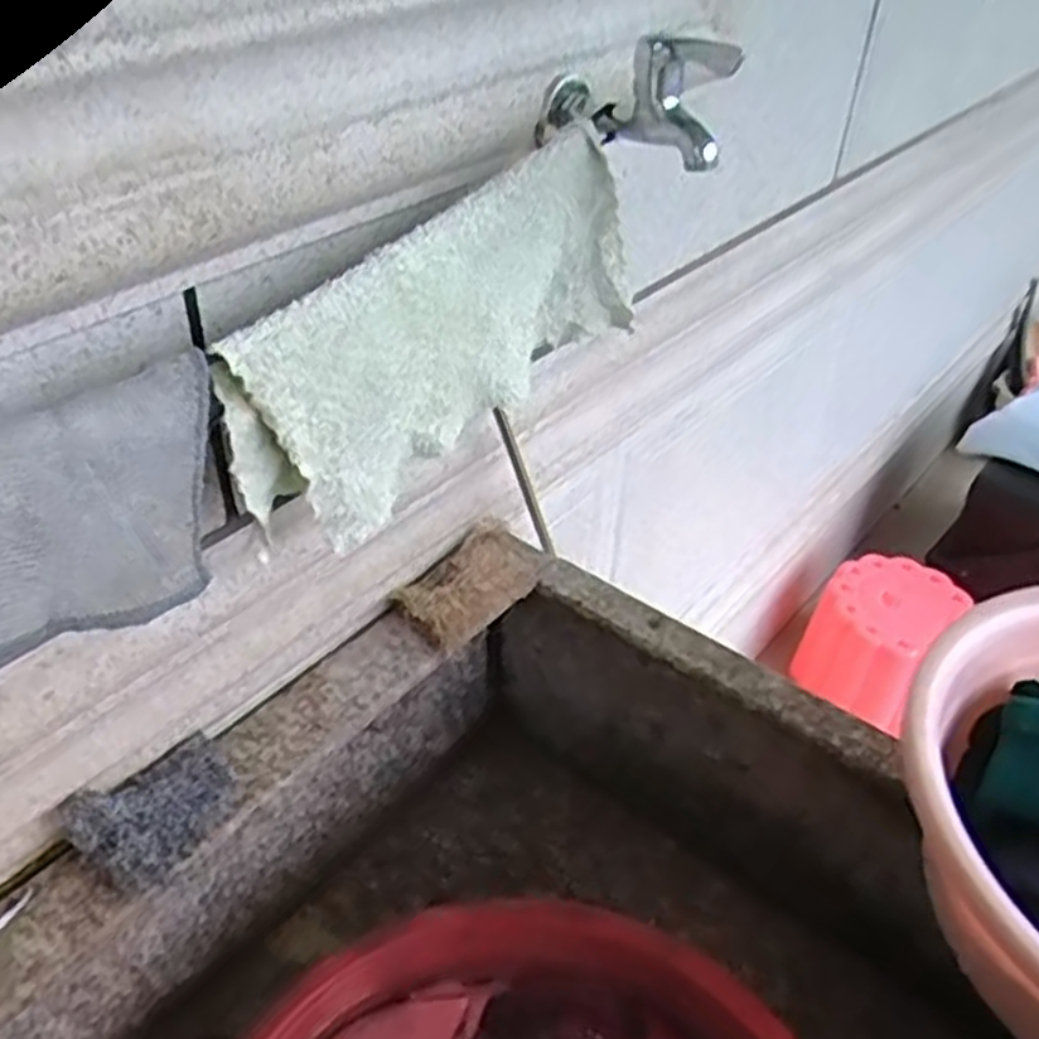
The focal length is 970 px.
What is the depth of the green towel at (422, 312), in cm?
54.6
